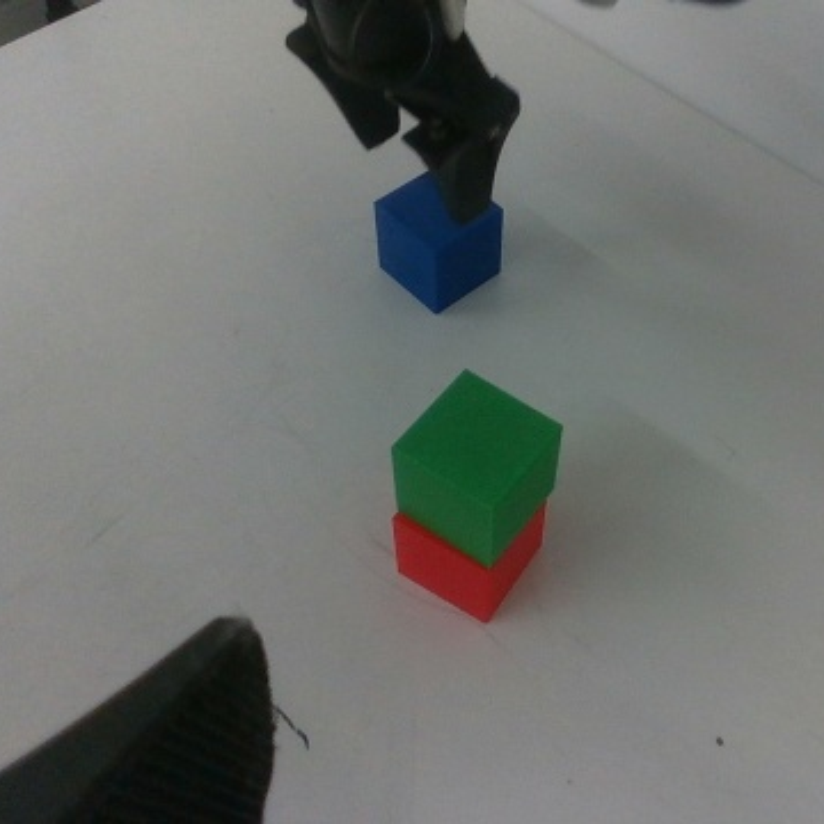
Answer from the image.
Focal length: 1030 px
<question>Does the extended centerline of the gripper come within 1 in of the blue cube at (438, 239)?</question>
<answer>No</answer>
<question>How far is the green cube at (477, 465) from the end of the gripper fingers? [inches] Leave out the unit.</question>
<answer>11.3</answer>
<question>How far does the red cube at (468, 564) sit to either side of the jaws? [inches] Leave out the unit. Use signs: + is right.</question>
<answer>-1.3</answer>
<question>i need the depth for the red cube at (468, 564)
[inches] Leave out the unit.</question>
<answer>17.5</answer>
